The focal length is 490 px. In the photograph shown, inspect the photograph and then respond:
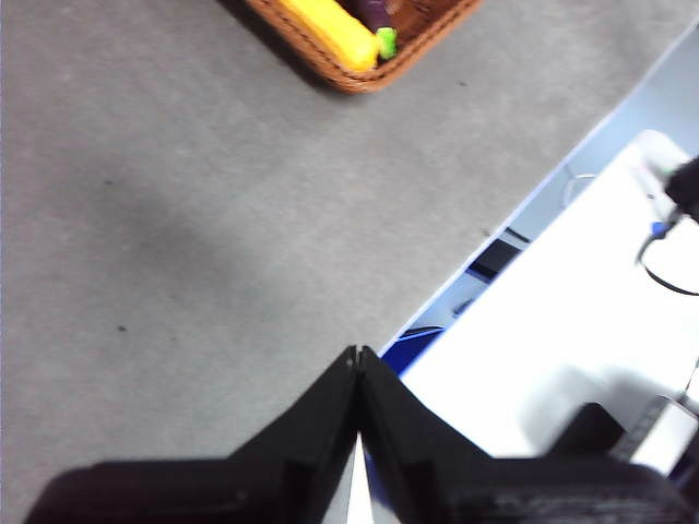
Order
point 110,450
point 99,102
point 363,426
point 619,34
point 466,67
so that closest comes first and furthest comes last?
point 363,426 < point 110,450 < point 99,102 < point 466,67 < point 619,34

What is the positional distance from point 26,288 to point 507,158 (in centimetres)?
42.8

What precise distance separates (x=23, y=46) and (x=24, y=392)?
0.292 metres

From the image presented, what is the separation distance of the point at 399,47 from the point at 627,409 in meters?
0.399

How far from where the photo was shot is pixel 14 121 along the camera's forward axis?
403mm

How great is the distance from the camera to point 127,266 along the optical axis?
38.7 cm

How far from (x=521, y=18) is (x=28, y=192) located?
1.681ft

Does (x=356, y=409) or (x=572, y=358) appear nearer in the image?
(x=356, y=409)

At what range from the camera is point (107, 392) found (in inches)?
14.15

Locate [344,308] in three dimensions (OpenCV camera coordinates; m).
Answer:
(-0.011, 0.038, 0.413)

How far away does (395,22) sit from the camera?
0.505 m

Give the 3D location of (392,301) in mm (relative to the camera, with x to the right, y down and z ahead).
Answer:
(30, 34, 423)

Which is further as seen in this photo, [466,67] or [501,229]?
[466,67]

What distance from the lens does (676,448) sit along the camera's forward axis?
0.390 metres

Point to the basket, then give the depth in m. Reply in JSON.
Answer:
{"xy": [329, 71], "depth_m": 0.418}

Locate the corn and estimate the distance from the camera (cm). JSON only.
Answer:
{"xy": [329, 33], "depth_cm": 44.8}

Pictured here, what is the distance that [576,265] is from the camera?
1.539 ft

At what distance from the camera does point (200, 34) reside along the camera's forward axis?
0.461 meters

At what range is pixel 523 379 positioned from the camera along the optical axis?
428mm
